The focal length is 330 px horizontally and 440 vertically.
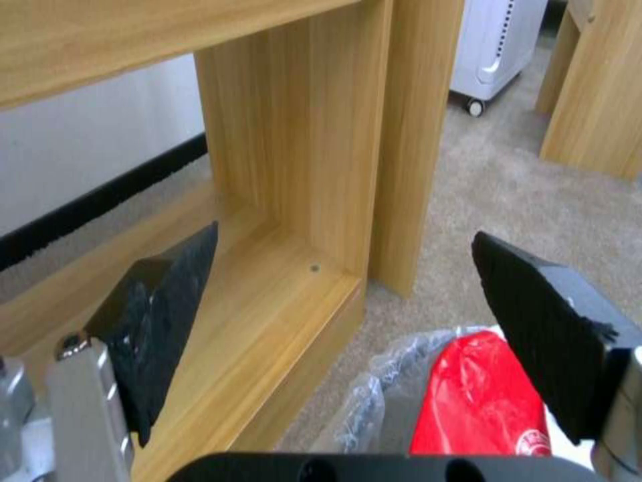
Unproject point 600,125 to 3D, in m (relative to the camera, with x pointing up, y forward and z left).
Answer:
(0.239, 0.874, -0.762)

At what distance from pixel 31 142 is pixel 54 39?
0.713 metres

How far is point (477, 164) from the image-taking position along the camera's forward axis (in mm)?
1007

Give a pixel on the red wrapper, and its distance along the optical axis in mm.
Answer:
[481, 402], 184 mm

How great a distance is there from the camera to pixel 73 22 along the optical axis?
15.5cm

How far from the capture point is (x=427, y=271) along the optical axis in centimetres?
72.0

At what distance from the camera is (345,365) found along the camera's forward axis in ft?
1.701

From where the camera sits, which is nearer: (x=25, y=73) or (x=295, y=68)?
(x=25, y=73)

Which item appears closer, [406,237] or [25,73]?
[25,73]

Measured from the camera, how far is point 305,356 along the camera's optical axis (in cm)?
43.4

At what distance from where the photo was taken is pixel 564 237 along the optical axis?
0.773 metres

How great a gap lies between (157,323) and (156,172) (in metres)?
0.936

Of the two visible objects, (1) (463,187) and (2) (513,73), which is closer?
(1) (463,187)

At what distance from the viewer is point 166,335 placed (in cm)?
9.0

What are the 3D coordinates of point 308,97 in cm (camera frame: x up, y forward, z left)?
(14.9, 44.4, 1.5)

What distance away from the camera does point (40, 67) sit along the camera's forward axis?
0.492 feet

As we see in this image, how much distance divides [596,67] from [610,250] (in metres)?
0.367

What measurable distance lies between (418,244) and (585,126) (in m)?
0.690
